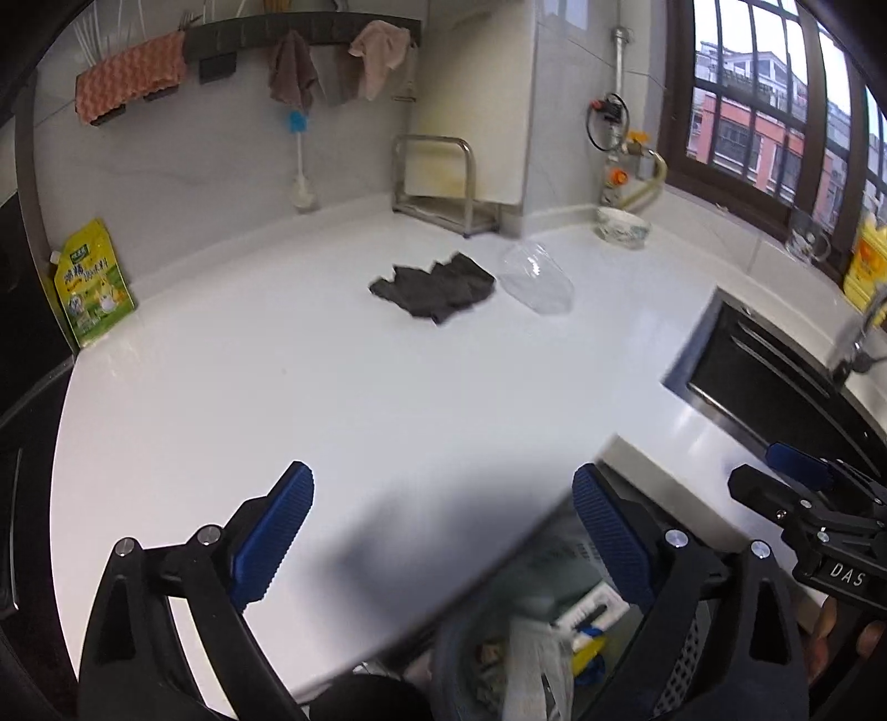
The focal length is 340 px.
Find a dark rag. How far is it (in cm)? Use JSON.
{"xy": [436, 286], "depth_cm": 35.5}
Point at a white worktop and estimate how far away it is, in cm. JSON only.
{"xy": [333, 400], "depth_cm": 26.0}
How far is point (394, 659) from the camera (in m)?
0.131
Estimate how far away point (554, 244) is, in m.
0.539
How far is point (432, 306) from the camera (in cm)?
33.8
